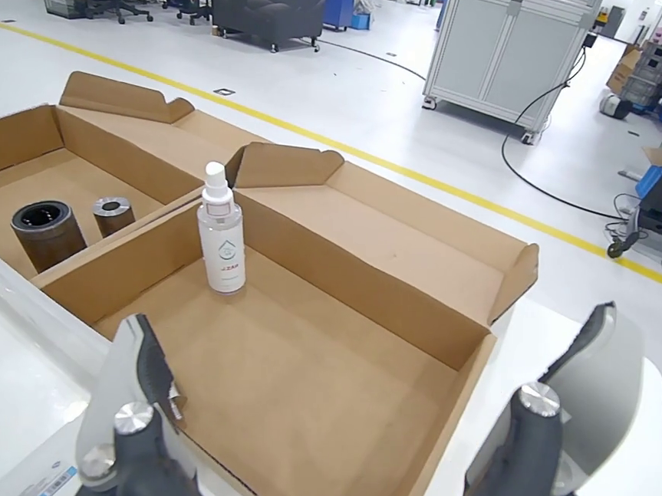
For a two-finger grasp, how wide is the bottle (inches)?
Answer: 1.6
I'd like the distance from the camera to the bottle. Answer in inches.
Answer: 13.6
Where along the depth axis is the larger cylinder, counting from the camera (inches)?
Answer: 13.2
